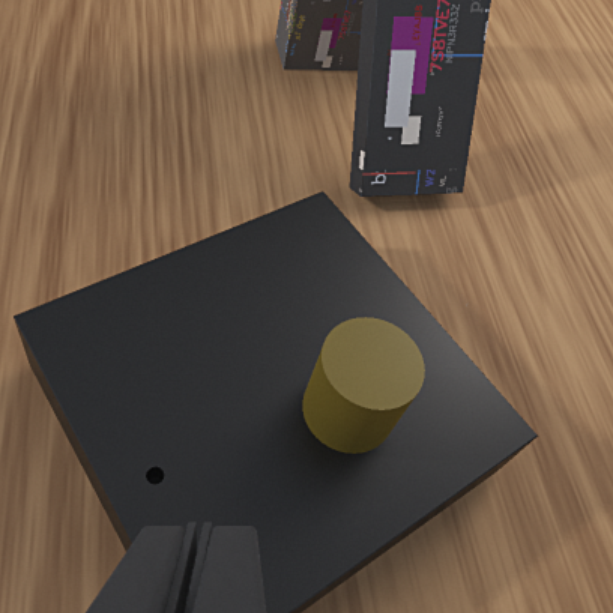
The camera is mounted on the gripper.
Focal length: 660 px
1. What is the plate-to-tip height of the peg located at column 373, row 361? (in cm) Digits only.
3.6
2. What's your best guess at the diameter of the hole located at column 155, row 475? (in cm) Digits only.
0.6
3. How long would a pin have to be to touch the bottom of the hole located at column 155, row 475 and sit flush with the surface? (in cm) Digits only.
1.0
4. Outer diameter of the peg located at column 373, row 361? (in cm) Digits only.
3.5
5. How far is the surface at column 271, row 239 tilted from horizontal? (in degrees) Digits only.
0
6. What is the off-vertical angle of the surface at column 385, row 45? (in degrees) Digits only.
31
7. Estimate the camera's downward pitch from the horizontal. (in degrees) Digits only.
54
